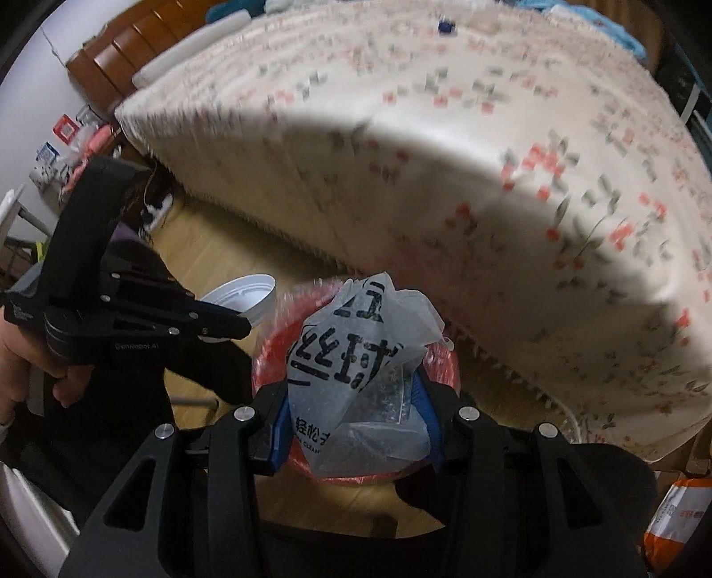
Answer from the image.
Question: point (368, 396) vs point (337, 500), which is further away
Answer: Point (337, 500).

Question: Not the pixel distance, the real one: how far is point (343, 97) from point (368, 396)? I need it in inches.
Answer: 9.2 inches.

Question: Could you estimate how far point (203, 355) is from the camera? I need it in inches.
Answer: 16.1 inches.

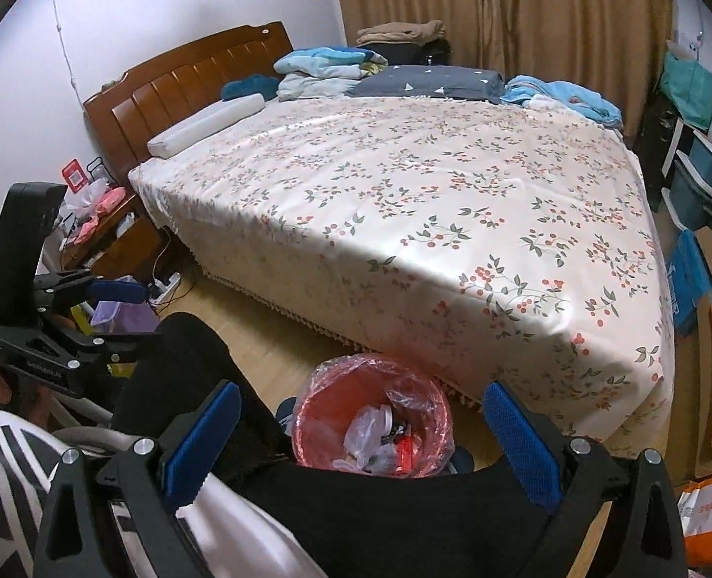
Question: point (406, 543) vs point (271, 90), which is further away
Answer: Point (271, 90).

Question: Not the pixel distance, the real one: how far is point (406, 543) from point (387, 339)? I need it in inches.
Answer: 16.9 inches.

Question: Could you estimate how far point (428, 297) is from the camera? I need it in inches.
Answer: 16.8 inches.

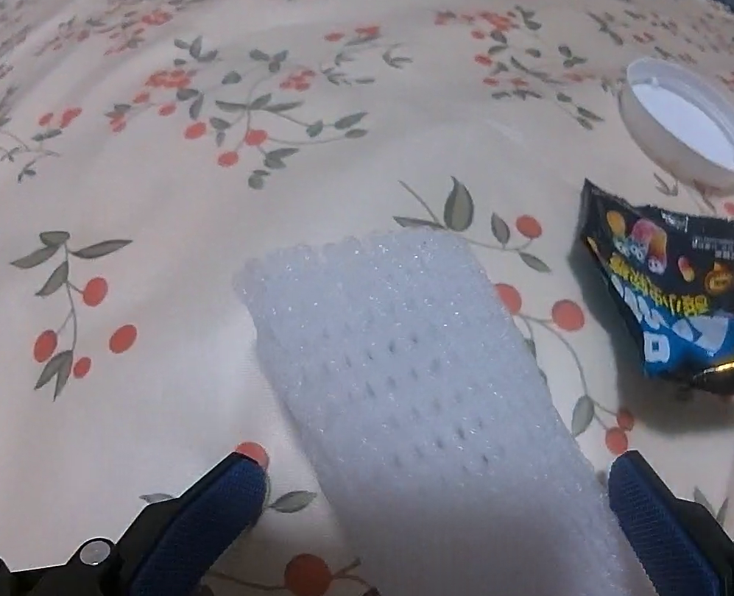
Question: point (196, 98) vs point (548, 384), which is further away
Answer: Point (196, 98).

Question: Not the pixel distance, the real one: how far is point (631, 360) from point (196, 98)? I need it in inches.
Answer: 8.1 inches.

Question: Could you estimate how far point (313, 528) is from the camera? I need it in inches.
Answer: 4.0 inches.

